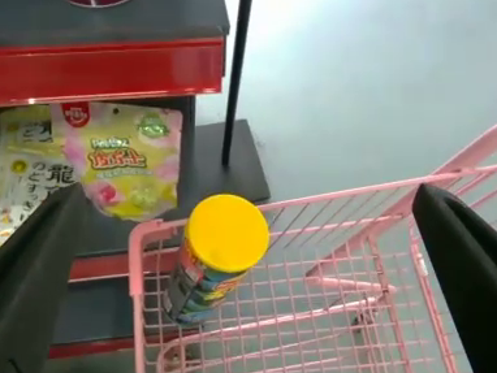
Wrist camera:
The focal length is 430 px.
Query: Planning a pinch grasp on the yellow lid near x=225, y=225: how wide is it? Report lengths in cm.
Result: 6.6 cm.
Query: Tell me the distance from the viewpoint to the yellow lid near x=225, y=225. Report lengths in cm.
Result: 34.3 cm.
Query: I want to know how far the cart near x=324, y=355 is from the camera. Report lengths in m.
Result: 1.057 m.
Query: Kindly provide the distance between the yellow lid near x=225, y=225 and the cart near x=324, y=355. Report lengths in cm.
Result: 83.4 cm.
